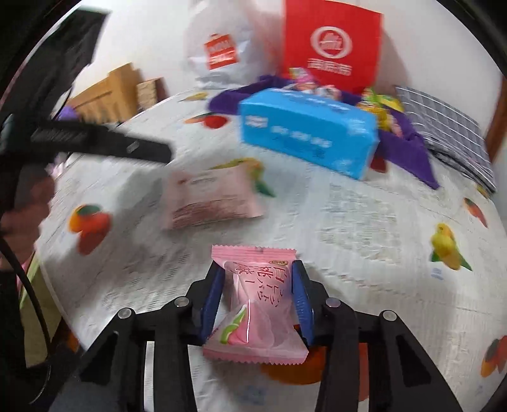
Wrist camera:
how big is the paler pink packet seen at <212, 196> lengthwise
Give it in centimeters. 8.2
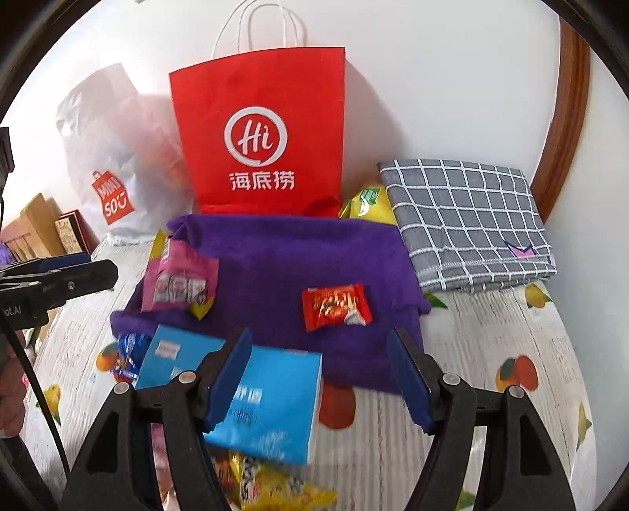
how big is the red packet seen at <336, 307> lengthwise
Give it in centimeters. 7.0
